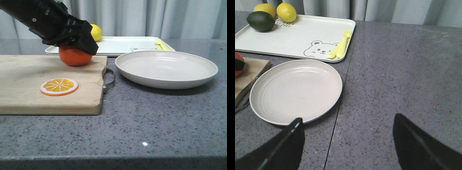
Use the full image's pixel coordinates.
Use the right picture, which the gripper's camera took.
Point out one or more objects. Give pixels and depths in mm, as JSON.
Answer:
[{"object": "plate", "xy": [295, 92], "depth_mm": 412}, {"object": "dark green fruit", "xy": [260, 20], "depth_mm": 575}, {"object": "tray", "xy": [288, 39], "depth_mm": 582}]

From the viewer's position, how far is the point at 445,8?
2.145ft

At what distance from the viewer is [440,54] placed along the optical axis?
533mm

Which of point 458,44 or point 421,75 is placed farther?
point 458,44

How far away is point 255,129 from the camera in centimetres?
34.2

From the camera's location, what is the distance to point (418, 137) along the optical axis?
83 mm

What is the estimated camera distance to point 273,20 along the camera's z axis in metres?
0.606

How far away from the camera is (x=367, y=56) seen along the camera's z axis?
20.51 inches

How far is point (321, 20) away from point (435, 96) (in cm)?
49.6

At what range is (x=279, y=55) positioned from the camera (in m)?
0.520

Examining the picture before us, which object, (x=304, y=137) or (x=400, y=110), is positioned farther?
(x=400, y=110)

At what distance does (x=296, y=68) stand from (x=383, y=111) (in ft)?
0.813

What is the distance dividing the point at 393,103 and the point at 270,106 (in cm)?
27.0

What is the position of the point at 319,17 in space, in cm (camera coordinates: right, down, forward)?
(-10.8, -24.9, 68.5)

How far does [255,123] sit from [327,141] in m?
0.152

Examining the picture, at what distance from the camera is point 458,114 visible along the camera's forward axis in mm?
371

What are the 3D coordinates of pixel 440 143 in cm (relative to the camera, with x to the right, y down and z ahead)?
(4.1, 2.8, 7.8)

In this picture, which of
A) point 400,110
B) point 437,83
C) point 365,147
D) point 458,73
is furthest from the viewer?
point 458,73
